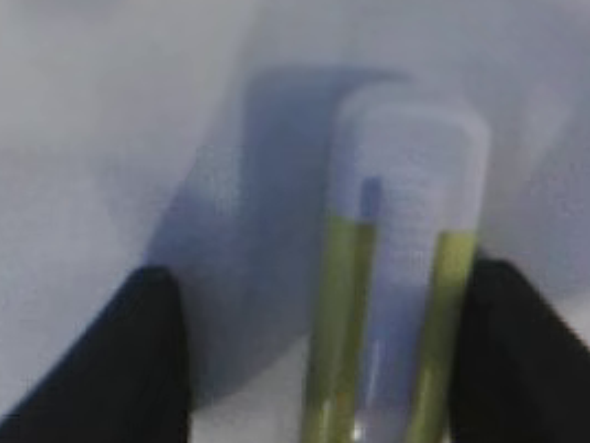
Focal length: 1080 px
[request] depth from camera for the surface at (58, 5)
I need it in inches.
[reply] 4.2
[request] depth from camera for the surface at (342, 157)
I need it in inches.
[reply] 4.1
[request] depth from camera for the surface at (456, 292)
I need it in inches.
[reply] 4.2
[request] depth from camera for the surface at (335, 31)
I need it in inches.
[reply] 4.2
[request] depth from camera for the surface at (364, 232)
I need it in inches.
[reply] 4.1
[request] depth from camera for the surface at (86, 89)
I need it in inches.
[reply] 4.3
